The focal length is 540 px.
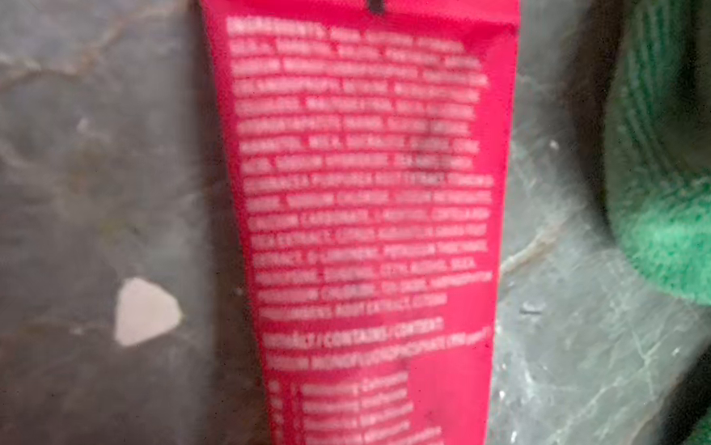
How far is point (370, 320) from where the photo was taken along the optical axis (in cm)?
7.3

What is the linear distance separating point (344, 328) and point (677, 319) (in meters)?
0.09

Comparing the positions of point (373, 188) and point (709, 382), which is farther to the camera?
point (709, 382)

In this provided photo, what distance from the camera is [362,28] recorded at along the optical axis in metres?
0.07

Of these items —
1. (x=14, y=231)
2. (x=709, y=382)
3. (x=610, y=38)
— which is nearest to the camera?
(x=14, y=231)

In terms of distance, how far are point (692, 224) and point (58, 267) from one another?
3.53 inches

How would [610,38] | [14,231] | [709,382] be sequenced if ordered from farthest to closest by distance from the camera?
[709,382] > [610,38] > [14,231]

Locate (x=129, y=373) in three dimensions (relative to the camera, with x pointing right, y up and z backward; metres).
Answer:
(-0.032, -0.020, -0.075)

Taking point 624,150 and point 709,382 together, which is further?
point 709,382

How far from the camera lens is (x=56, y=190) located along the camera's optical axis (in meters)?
0.07

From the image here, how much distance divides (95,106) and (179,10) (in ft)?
0.05

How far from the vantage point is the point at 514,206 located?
9.7 cm

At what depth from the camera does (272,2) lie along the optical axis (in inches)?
2.86

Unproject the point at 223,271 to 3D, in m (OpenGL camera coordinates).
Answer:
(-0.019, -0.007, -0.079)

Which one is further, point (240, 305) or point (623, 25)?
point (623, 25)

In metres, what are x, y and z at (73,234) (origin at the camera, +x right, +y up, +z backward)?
(-0.036, -0.002, -0.072)

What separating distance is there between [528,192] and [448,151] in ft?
0.09

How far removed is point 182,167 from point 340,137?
0.86 inches

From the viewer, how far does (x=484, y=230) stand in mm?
82

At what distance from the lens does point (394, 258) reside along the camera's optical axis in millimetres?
74

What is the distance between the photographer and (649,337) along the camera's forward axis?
11.5 cm

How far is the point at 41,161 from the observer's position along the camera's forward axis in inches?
2.76

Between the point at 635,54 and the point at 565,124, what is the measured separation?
0.01m
